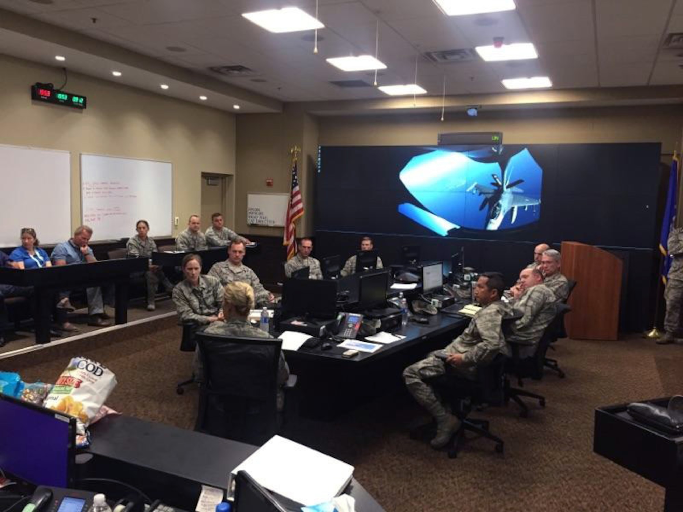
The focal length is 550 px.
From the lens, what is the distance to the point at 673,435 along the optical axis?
67.3 inches

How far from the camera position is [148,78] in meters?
7.16

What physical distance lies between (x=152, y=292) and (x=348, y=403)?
4.02 meters

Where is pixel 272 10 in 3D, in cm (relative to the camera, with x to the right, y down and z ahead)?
(-61, -216, 484)

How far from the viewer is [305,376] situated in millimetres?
4051

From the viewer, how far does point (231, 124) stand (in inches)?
392

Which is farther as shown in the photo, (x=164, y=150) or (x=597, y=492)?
(x=164, y=150)

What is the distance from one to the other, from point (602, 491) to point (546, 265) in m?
2.60

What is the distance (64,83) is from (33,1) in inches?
81.3

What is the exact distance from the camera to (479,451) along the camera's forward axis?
3.78 metres

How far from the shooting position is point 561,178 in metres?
7.96

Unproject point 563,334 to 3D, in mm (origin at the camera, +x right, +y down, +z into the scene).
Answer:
(2280, 808, 5637)

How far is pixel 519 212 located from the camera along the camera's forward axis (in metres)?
8.28

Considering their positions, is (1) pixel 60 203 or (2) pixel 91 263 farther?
(1) pixel 60 203

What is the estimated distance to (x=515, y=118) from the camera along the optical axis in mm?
8633

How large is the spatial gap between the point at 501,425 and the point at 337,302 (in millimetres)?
1594

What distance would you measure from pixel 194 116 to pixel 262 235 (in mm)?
2356

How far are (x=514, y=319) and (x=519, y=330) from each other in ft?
1.89

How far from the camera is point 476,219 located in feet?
28.2

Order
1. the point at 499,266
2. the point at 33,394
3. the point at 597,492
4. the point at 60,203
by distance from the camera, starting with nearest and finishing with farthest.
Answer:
the point at 33,394 < the point at 597,492 < the point at 60,203 < the point at 499,266

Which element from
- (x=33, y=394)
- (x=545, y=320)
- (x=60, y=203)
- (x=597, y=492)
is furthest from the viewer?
(x=60, y=203)

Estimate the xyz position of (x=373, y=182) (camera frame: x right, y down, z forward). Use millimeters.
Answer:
(534, -1231, 9188)

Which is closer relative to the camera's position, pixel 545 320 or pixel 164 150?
pixel 545 320
